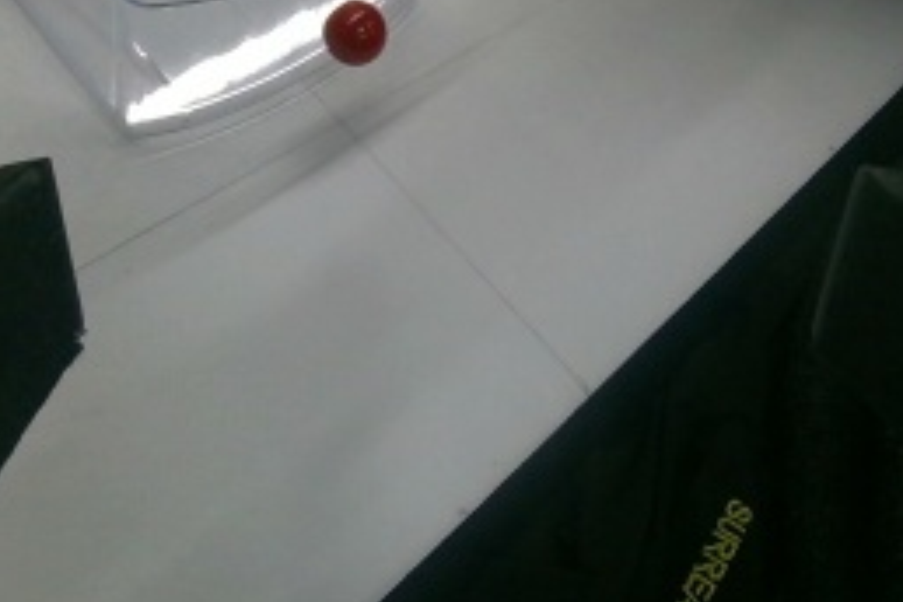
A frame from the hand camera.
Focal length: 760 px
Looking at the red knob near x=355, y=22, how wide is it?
1.6 centimeters
